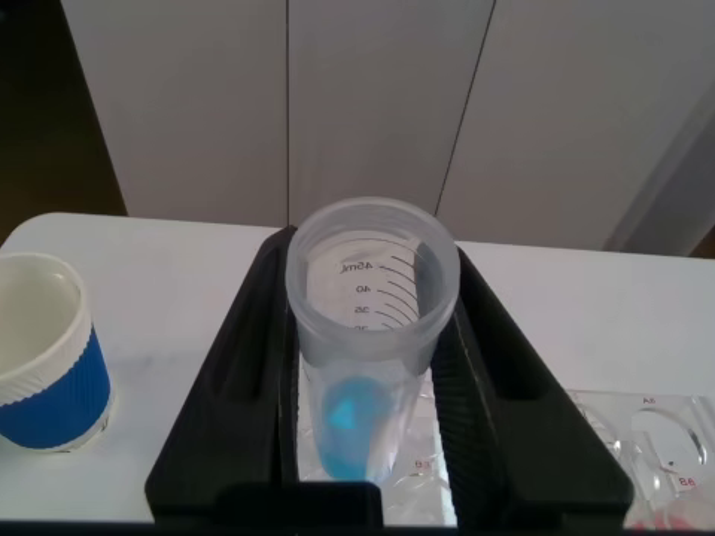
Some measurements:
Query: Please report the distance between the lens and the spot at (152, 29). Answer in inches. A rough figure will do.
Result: 34 inches
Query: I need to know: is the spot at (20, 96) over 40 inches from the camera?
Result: yep
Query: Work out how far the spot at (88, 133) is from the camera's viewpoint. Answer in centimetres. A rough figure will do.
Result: 177 centimetres
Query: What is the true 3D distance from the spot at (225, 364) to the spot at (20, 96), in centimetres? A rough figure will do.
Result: 242 centimetres
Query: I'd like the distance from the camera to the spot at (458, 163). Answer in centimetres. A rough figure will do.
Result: 114 centimetres
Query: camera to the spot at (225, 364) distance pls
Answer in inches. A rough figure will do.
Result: 3 inches
